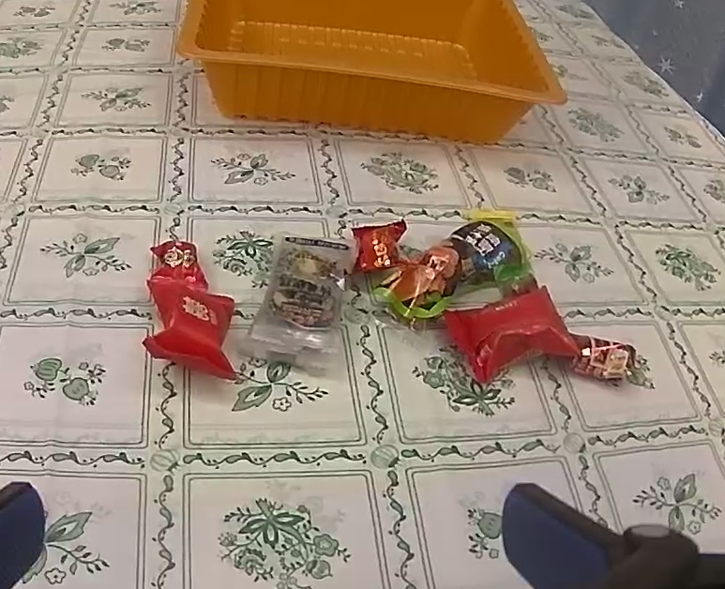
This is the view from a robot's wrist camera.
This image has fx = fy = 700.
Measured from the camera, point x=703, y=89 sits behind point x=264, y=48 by 18.5 inches.
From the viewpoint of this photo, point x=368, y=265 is 15.3 inches away.
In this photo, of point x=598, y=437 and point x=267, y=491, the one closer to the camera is point x=267, y=491.
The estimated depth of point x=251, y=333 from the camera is 13.2 inches.
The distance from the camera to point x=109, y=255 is 14.8 inches.
